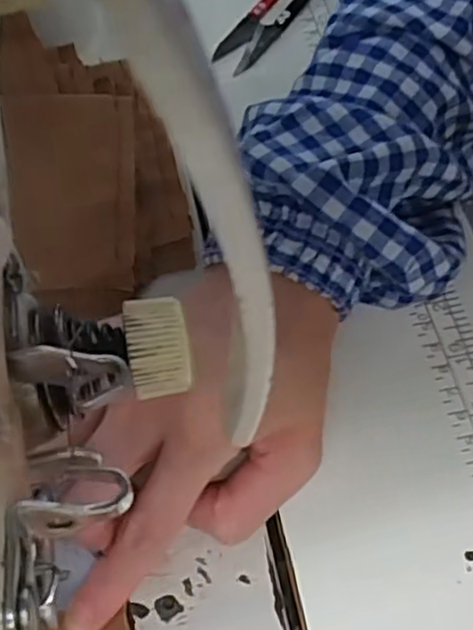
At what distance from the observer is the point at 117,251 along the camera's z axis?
286 millimetres

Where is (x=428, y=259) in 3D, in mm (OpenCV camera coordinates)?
(66, -19, 236)

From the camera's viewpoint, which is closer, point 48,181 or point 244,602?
point 244,602

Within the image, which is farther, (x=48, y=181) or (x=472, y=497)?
(x=48, y=181)

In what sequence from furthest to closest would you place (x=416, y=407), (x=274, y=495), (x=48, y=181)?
1. (x=48, y=181)
2. (x=416, y=407)
3. (x=274, y=495)

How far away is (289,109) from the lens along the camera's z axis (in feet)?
0.827

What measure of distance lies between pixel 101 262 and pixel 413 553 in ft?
0.532

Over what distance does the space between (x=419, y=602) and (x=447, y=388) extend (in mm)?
80

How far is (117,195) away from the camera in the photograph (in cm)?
29.6

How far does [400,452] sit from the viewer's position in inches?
9.85

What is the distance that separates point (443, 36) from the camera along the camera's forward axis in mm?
266

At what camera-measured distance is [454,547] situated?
235 mm

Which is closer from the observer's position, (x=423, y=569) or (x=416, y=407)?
(x=423, y=569)

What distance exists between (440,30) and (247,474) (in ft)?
0.599

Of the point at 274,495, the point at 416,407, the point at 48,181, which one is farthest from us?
the point at 48,181

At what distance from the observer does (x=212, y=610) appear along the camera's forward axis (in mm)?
226

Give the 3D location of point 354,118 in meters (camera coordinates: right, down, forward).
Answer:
(0.042, -0.069, 0.245)

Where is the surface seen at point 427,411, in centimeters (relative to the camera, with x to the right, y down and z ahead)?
(7.2, 3.7, 25.9)

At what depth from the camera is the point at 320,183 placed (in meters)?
0.224

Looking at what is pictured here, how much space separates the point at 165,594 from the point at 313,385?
0.280 ft

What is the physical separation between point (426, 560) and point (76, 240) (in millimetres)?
179

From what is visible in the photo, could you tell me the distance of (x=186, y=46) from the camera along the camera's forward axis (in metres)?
0.398

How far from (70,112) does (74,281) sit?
84 mm
